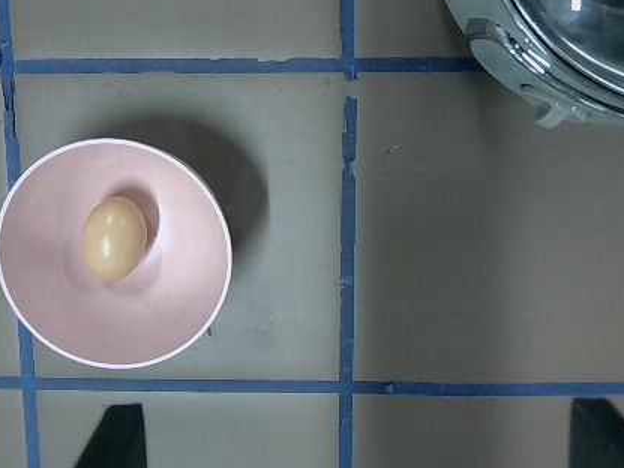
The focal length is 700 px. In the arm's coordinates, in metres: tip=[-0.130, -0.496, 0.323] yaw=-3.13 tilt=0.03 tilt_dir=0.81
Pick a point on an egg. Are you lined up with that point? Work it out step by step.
Egg: at (116, 228)
Going straight down, the gripper lands at: (327, 188)
Error right in the image ≈ -0.141 m
Error up in the image ≈ -0.017 m
Image right, in the arm's axes = (cos(yaw), sin(yaw)) = (cos(-3.13), sin(-3.13)) = (-1.000, -0.012)
Image up, in the arm's axes = (-sin(yaw), cos(yaw)) = (0.012, -1.000)
Move = error right * image right + error up * image up = -0.141 * (-1.000, -0.012) + (-0.017) * (0.012, -1.000) = (0.141, 0.019) m
Target = tip + move = (-0.130, -0.496) + (0.141, 0.019) = (0.011, -0.477) m
Distance to move = sqrt(0.141^2 + 0.019^2) = 0.142 m
Lined up (within 0.02 m)? 0.142 >= 0.02, so no
